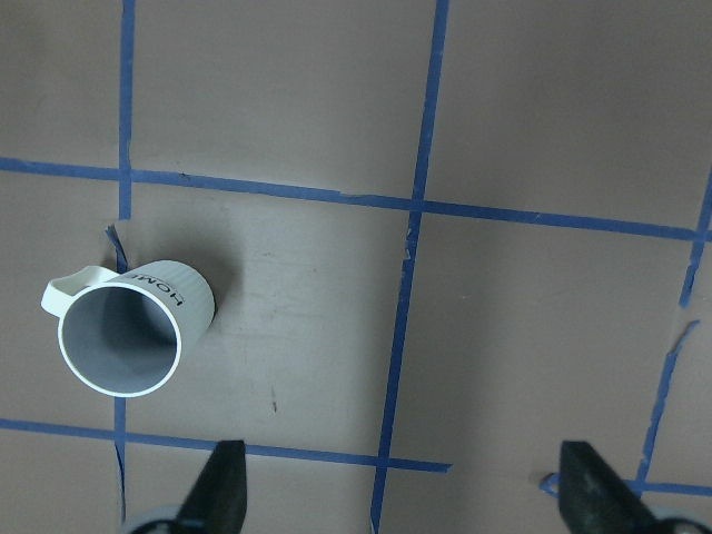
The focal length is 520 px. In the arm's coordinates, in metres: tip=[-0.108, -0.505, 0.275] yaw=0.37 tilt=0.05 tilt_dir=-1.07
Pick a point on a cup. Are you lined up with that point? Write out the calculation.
Cup: pixel (127, 328)
Going straight down, the gripper lands at: (373, 282)
Gap right in the image ≈ -0.205 m
Gap up in the image ≈ -0.031 m
Image right, in the arm's axes = (cos(yaw), sin(yaw)) = (cos(0.37), sin(0.37)) = (0.932, 0.362)
Image up, in the arm's axes = (-sin(yaw), cos(yaw)) = (-0.362, 0.932)
Move = gap right × image right + gap up × image up = -0.205 × (0.932, 0.362) + (-0.031) × (-0.362, 0.932) = (-0.180, -0.103) m
New position = tip + move = (-0.108, -0.505) + (-0.180, -0.103) = (-0.288, -0.608) m
Length of the move = √((-0.180)² + (-0.103)²) = 0.207 m
Lined up (within 0.02 m)? 0.207 ≥ 0.02, so no
